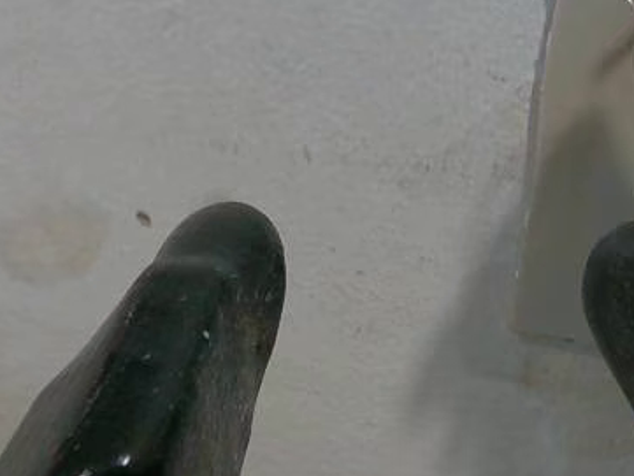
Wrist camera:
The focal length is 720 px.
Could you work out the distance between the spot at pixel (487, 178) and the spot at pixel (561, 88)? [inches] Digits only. 1.9
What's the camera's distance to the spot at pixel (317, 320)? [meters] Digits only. 0.340
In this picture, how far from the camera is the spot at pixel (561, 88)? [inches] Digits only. 10.4
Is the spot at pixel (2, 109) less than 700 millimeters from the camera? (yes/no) Yes
